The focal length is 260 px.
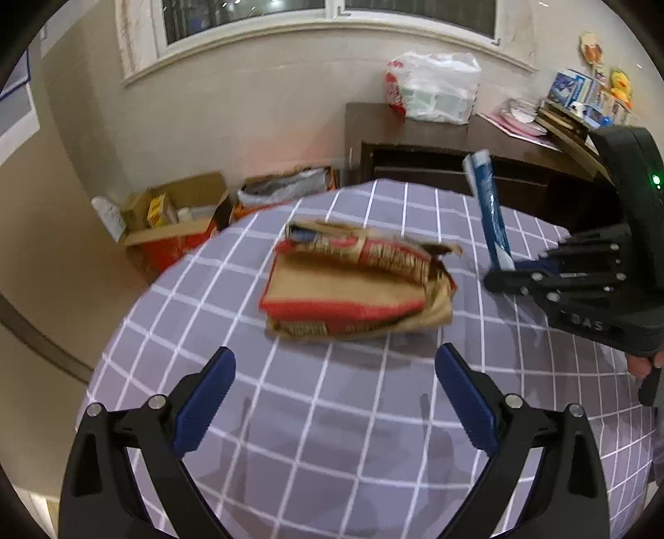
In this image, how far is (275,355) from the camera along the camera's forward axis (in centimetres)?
14.0

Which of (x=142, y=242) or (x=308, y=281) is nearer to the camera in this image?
(x=308, y=281)

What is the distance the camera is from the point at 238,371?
0.13 meters

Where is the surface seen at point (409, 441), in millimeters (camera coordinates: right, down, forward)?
(39, 85, 107)

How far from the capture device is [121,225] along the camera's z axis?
788 millimetres

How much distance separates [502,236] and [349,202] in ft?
0.45

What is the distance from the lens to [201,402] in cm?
7.2

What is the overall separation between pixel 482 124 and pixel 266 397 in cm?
97.1

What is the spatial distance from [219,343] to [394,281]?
0.11m

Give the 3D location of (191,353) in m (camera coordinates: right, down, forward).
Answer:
(-0.090, 0.049, 0.139)

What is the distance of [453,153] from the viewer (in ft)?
1.58

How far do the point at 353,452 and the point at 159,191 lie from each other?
4.036 ft

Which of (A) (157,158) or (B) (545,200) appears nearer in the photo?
(B) (545,200)

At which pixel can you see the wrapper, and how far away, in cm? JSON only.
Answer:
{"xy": [490, 207], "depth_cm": 14.8}

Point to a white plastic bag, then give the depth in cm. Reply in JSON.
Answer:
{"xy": [436, 87], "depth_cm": 51.9}

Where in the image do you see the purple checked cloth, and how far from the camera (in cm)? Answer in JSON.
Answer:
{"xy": [316, 415], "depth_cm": 11.8}

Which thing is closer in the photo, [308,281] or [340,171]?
[308,281]

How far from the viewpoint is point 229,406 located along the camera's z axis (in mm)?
120

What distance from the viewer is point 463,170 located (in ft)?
1.68

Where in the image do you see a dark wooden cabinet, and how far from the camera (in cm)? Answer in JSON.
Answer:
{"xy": [415, 154], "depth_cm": 50.1}

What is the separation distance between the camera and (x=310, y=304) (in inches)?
4.84
